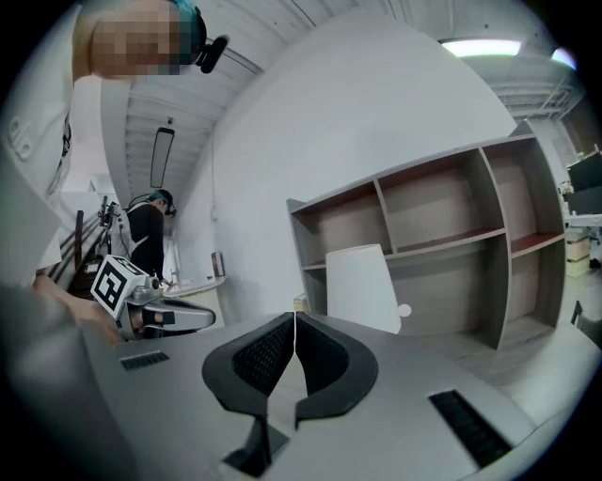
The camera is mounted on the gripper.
How far is the spot at column 390, row 162 from me, looking through this camera in centimeters? Answer: 43.3 centimeters
I'd like to know which is nearer the camera: the lamp at column 361, row 287 or the spot at column 316, row 130. Answer: the lamp at column 361, row 287
Quick one: depth of the spot at column 379, row 221 in centimeters? Answer: 47.7 centimeters
The lamp at column 361, row 287 and the spot at column 418, row 333: distance in centimeters? Answer: 45.1 centimeters
distance from camera to the spot at column 418, row 333 in centimeters? Answer: 38.6 centimeters
Give the depth of the spot at column 222, row 190 relative to the camera. (in centimeters) Answer: 117.1 centimeters
